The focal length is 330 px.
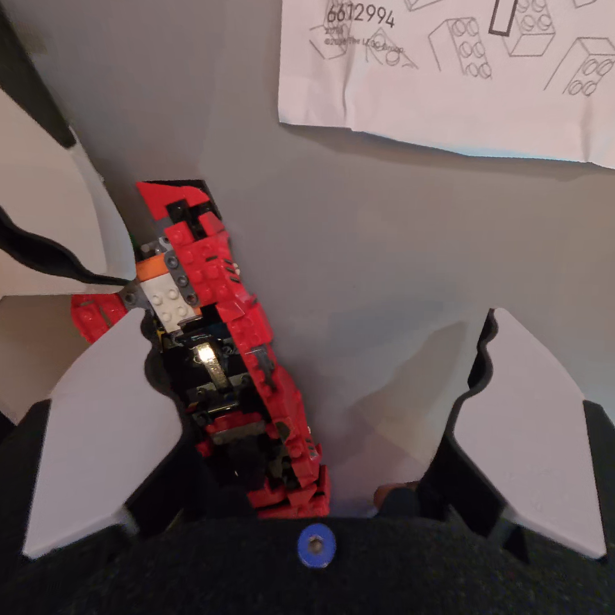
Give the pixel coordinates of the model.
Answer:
[236, 350]

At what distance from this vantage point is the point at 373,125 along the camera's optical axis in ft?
0.39

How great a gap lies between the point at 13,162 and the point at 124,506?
80 mm

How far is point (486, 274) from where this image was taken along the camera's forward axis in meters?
0.14

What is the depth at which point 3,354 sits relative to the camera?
0.17 meters

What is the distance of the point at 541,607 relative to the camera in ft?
0.13

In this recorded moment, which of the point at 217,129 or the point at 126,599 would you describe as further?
the point at 217,129

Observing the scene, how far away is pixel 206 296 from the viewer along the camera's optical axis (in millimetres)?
132

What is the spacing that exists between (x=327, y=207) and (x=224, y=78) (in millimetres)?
58

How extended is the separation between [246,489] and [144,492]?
10.9 centimetres

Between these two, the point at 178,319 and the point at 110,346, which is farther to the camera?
the point at 178,319

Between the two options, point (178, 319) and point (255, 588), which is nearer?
point (255, 588)

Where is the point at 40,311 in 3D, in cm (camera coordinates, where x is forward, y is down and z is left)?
(16.3, 0.2, 12.7)

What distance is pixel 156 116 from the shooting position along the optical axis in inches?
5.08

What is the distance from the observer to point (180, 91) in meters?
0.13

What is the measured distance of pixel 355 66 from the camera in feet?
0.37

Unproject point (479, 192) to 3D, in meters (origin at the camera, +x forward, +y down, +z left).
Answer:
(0.132, -0.046, -0.069)

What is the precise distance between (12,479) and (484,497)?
0.293ft
